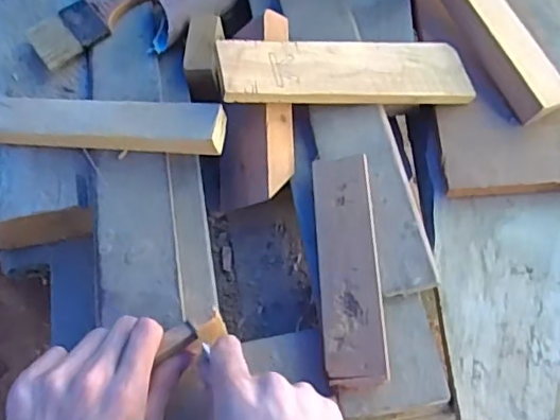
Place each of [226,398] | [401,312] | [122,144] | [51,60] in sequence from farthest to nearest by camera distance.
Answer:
[51,60] > [122,144] > [401,312] > [226,398]

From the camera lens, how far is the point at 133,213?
49.1cm

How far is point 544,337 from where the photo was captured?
47.9cm

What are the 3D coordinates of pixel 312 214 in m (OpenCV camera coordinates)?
(0.027, 0.004, 0.485)

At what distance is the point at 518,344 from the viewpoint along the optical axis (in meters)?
0.478

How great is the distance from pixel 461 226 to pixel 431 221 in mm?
27

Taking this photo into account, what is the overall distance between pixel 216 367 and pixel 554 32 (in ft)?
1.536

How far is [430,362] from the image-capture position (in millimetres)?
432

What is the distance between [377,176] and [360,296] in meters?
0.110

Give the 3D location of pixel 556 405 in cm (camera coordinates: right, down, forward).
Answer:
(21.3, 15.1, 45.3)

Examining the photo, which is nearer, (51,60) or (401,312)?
(401,312)

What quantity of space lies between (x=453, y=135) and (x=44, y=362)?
15.50 inches

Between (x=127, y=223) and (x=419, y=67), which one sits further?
(x=419, y=67)

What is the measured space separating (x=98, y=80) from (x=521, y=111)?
396 millimetres

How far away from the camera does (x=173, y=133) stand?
497mm

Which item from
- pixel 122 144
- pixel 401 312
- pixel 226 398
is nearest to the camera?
pixel 226 398

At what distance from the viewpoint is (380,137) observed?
0.513m

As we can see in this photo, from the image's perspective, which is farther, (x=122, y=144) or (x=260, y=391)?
(x=122, y=144)

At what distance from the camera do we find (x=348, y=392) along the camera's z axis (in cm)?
42.0

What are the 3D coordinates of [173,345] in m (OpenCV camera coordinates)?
(-0.072, 0.091, 0.397)

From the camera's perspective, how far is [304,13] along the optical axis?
0.584 meters

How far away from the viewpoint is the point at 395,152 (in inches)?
19.99

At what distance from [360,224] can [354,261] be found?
3.2 cm
